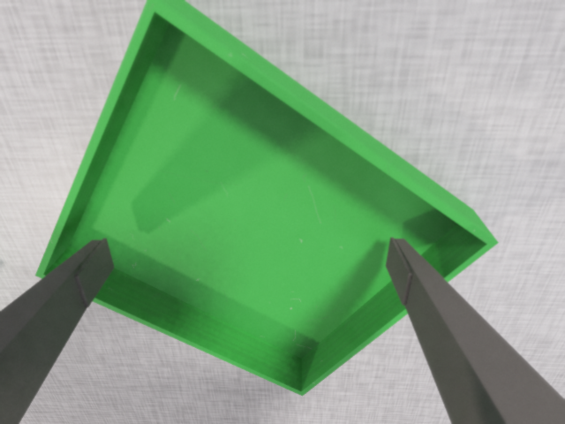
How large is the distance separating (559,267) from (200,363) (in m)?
0.165

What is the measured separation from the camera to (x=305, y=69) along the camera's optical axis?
4.26 inches

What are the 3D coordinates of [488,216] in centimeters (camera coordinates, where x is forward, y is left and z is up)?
(13.2, -7.5, -0.2)

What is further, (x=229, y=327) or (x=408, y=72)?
(x=229, y=327)

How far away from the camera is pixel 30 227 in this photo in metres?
0.145

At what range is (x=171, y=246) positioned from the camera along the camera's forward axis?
142 mm

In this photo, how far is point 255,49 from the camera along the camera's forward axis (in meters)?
0.106

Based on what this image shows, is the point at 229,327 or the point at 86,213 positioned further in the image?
the point at 229,327

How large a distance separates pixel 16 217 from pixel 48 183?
0.080ft

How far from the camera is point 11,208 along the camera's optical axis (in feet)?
0.460

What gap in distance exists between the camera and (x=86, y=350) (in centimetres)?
18.4

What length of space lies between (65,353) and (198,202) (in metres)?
0.124

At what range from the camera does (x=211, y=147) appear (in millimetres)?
120

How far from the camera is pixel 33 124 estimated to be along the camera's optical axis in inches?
4.79

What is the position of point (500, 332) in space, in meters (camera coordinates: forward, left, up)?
(0.163, -0.097, -0.054)

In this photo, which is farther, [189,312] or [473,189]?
[189,312]

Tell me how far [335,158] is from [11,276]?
0.150 m
